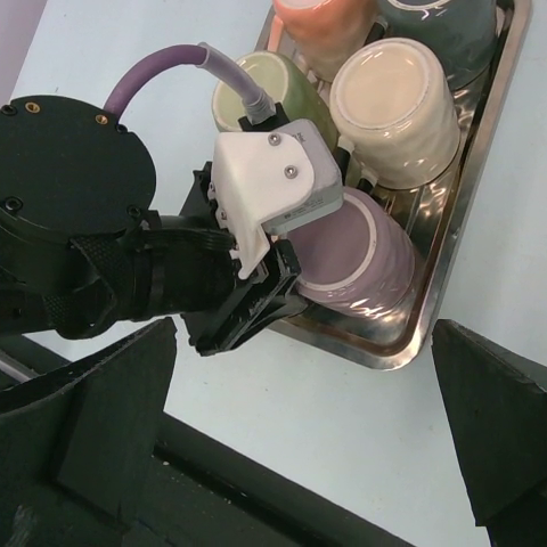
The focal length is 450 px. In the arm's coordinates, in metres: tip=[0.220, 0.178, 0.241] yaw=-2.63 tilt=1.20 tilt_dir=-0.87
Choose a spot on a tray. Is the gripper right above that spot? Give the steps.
Tray: pixel (432, 211)
Spot straight below the gripper: (430, 366)
Error right in the picture ≈ 0.011 m
Error up in the picture ≈ 0.124 m
Picture right, in the arm's axes = (cos(yaw), sin(yaw)) = (cos(-2.63), sin(-2.63)) = (-0.872, -0.490)
Picture up, in the arm's axes = (-sin(yaw), cos(yaw)) = (0.490, -0.872)
Move = error right × picture right + error up × picture up = 0.011 × (-0.872, -0.490) + 0.124 × (0.490, -0.872) = (0.051, -0.114) m
New position = tip + move = (0.220, 0.178) + (0.051, -0.114) = (0.271, 0.064) m
Length of the move = √(0.051² + (-0.114)²) = 0.125 m
Lined up (within 0.02 m)? 0.125 ≥ 0.02, so no
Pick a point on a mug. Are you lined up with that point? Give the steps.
Mug: pixel (391, 101)
Spot straight below the gripper: (430, 366)
Error right in the picture ≈ 0.004 m
Error up in the picture ≈ 0.172 m
Picture right, in the arm's axes = (cos(yaw), sin(yaw)) = (cos(-2.63), sin(-2.63)) = (-0.872, -0.490)
Picture up, in the arm's axes = (-sin(yaw), cos(yaw)) = (0.490, -0.872)
Move = error right × picture right + error up × picture up = 0.004 × (-0.872, -0.490) + 0.172 × (0.490, -0.872) = (0.081, -0.152) m
New position = tip + move = (0.220, 0.178) + (0.081, -0.152) = (0.301, 0.026) m
Length of the move = √(0.081² + (-0.152)²) = 0.172 m
Lined up (within 0.02 m)? 0.172 ≥ 0.02, so no
